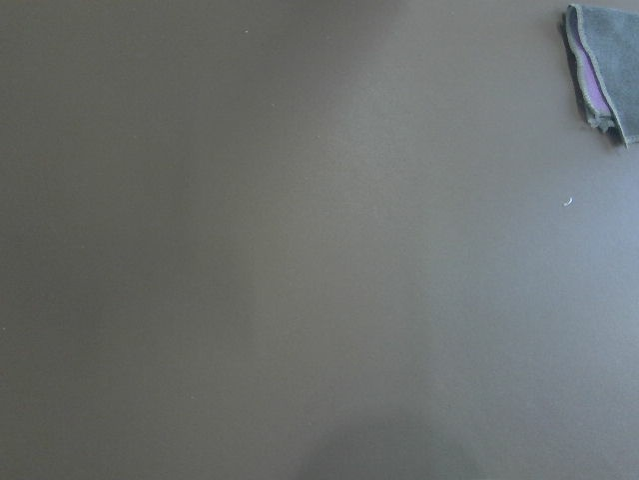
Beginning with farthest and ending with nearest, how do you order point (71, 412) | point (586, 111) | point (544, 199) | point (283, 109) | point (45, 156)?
point (586, 111) → point (544, 199) → point (283, 109) → point (45, 156) → point (71, 412)

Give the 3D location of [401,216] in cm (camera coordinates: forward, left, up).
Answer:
(32.1, -5.7, 1.8)

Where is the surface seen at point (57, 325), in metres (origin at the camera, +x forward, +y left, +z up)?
(0.251, 0.142, -0.045)

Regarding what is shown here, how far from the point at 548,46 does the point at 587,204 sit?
0.147 meters

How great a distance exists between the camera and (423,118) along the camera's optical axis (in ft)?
1.145

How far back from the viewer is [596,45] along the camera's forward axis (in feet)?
1.334

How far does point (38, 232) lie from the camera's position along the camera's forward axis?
26.1 cm

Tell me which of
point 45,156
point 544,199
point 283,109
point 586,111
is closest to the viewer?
point 45,156

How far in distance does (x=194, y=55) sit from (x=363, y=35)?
130 mm

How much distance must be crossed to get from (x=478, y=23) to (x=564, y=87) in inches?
3.60

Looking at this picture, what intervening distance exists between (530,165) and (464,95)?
0.246ft

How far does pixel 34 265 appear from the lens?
0.256m

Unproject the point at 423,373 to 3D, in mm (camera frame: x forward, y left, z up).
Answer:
(295, -66, -83)

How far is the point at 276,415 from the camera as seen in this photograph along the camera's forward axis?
266 mm

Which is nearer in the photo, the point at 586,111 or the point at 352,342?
the point at 352,342

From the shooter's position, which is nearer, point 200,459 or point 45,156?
point 200,459

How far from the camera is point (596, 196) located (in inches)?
14.59

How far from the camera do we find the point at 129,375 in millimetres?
253

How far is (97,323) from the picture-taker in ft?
0.839

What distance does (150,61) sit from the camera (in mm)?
307

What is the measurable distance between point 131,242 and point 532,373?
272mm

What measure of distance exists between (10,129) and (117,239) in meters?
0.092

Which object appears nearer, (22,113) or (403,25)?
(22,113)
